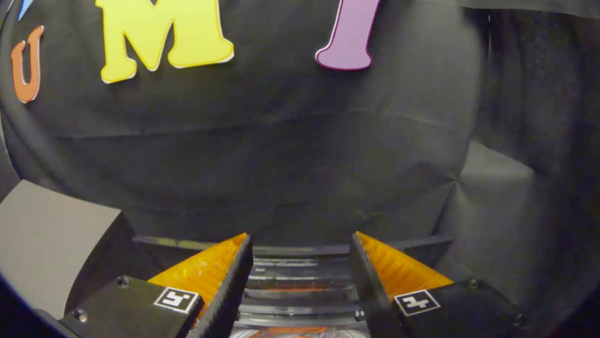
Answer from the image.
Tell me the distance from the camera to the point at <187, 188>. No need to be exact.

roughly 61 cm

Let me know the depth of the point at <158, 114>. No need to be exact.

roughly 47 cm

does the point at <395, 114> sit further than 100 cm away from the lens

no

Looking at this photo, what's the depth of the point at <183, 22>? No need to be exact.

roughly 35 cm

Camera distance of the point at <413, 30>? No need to be exact.

roughly 40 cm

